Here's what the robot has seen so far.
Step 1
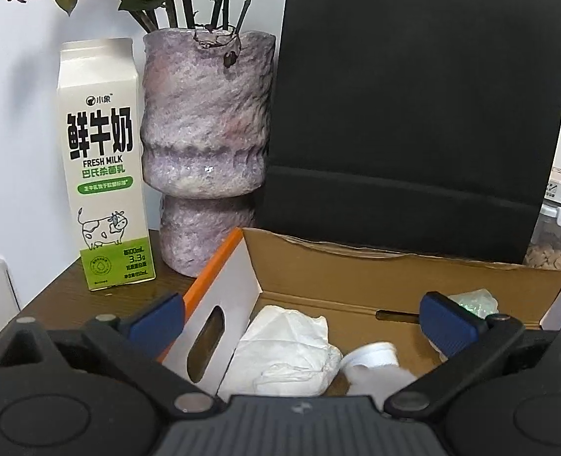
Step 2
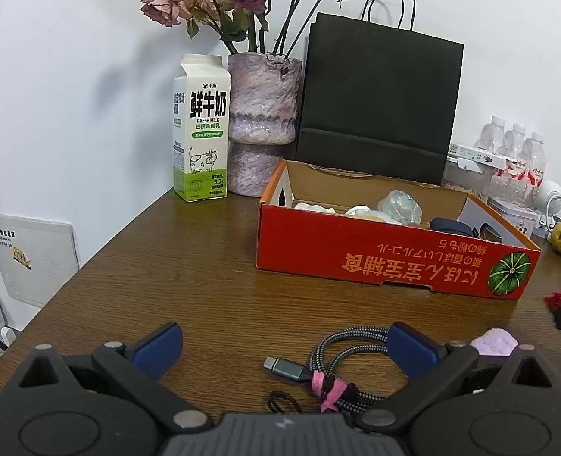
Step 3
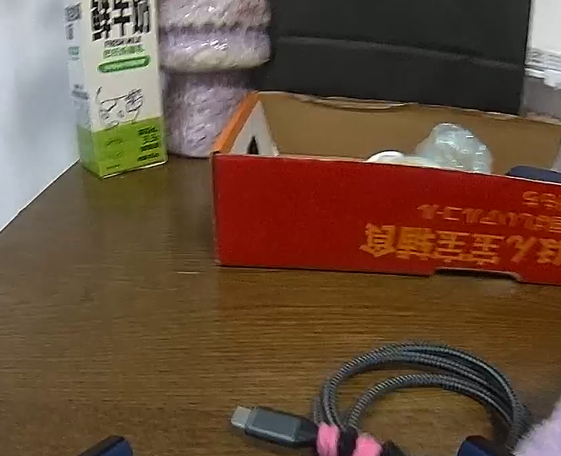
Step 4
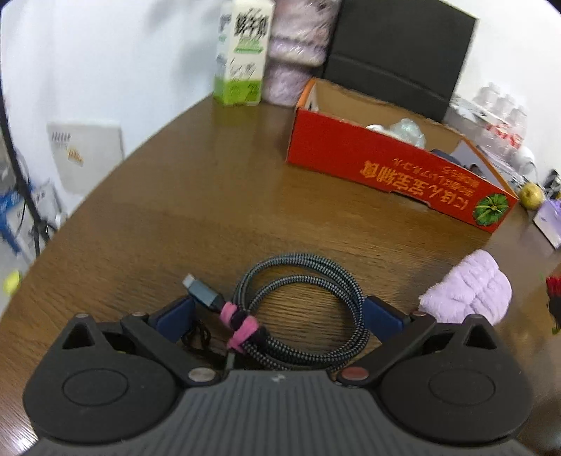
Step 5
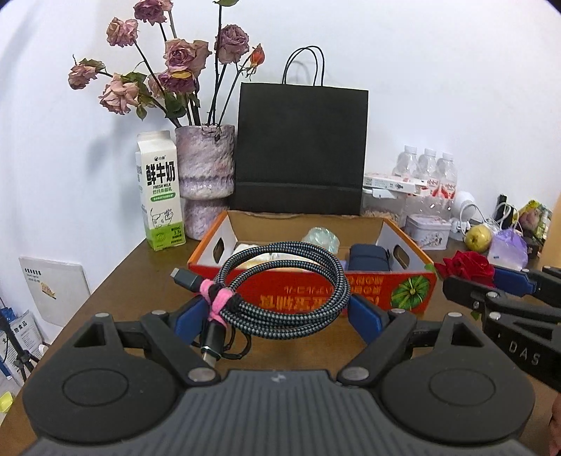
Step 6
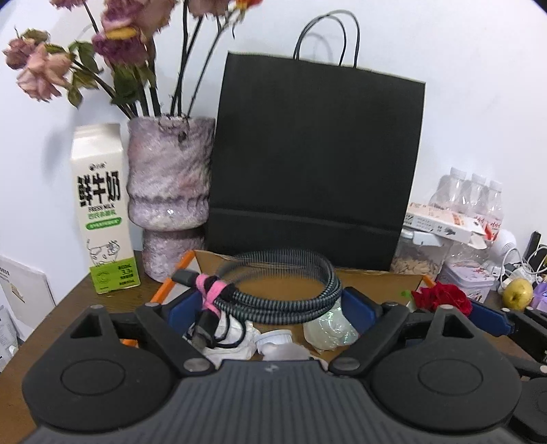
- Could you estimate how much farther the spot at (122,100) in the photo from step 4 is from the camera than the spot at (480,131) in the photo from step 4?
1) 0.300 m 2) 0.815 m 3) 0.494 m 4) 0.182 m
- 4)
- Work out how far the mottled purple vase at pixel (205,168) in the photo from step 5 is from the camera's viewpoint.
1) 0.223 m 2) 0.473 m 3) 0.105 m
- 2)
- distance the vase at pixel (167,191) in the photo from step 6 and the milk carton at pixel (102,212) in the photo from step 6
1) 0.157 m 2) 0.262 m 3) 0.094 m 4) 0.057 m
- 3)
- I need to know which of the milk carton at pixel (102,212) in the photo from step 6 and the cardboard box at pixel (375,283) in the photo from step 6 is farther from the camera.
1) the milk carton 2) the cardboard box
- 2)
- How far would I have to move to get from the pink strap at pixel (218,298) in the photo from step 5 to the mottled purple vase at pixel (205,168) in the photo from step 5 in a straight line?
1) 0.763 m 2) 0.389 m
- 2)
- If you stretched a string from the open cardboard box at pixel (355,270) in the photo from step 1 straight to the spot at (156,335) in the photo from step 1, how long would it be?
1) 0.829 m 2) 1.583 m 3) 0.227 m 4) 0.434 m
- 3)
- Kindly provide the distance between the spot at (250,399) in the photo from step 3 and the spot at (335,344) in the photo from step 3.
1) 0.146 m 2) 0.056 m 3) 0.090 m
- 2)
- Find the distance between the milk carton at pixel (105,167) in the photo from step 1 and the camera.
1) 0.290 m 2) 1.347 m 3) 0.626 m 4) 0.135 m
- 1)
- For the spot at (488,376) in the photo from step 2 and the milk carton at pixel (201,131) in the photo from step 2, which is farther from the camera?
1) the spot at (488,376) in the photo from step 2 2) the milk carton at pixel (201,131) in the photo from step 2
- 2)
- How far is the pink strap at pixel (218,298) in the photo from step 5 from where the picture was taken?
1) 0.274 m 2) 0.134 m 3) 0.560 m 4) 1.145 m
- 2)
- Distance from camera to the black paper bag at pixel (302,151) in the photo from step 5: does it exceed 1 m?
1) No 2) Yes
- 1)
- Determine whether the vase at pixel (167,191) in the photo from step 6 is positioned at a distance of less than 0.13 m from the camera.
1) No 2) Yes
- 1)
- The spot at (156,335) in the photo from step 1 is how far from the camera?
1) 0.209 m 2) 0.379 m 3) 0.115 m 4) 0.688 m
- 3)
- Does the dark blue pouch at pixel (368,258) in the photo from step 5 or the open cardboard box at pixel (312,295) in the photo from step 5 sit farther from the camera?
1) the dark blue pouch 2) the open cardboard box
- 1)
